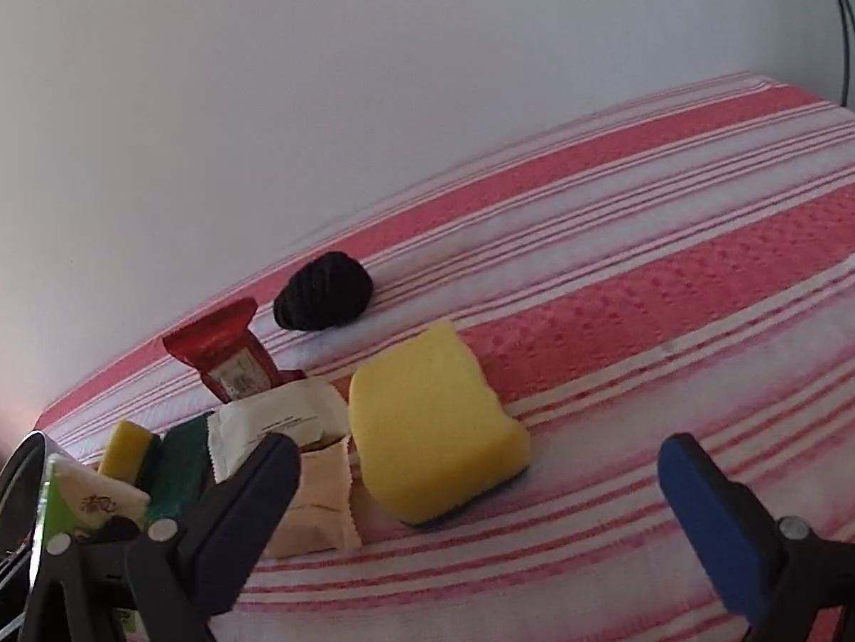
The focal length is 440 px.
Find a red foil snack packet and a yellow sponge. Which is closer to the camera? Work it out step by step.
Red foil snack packet: at (219, 344), depth ≈ 18.8 cm
Yellow sponge: at (436, 441), depth ≈ 14.2 cm
Comparison: 14.2 < 18.8
Closer: yellow sponge
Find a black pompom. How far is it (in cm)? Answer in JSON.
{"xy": [329, 290], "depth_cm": 24.6}
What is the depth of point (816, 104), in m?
0.266
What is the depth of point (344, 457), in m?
0.173
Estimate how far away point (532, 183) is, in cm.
31.2
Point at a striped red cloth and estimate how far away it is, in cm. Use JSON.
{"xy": [731, 261], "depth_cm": 18.9}
